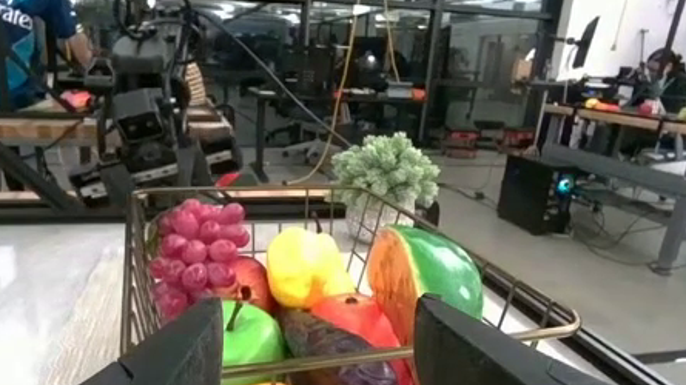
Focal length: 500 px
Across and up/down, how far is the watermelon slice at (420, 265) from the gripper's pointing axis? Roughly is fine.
69mm right, then 61mm down
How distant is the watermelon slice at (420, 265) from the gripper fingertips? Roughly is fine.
193mm
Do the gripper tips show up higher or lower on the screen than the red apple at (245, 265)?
lower
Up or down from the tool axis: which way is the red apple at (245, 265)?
down
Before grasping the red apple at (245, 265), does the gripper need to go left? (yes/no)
yes
